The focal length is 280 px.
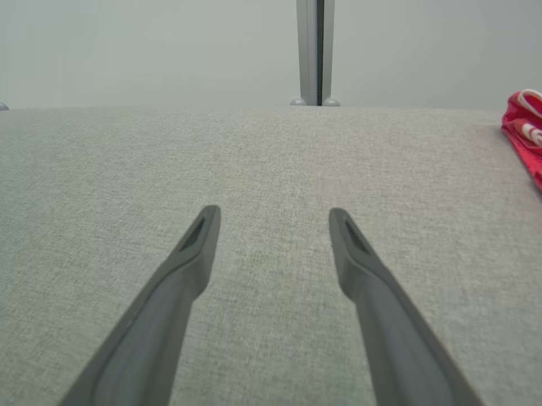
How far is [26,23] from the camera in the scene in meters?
0.641

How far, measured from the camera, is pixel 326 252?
15.1 centimetres

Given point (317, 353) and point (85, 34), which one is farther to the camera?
point (85, 34)

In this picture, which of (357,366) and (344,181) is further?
(344,181)

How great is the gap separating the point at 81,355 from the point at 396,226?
0.568 ft

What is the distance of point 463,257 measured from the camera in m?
0.141

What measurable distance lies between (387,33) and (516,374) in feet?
1.723

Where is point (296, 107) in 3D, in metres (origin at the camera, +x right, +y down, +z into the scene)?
(0.029, -0.109, 0.317)

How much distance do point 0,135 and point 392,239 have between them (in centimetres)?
45.9

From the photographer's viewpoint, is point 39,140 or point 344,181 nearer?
point 344,181

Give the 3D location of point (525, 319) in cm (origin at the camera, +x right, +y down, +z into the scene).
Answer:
(11.3, 5.2, 11.6)

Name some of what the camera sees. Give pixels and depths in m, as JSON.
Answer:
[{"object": "grey post", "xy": [311, 50], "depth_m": 0.522}, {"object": "pale wall", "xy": [143, 50], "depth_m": 0.609}]

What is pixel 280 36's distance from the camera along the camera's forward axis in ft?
1.687

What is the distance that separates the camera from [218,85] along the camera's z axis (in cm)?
62.0

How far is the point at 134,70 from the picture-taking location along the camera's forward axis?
2.141 ft

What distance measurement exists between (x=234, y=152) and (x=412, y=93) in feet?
1.474

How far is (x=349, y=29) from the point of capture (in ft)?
1.578

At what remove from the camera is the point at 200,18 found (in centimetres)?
53.1
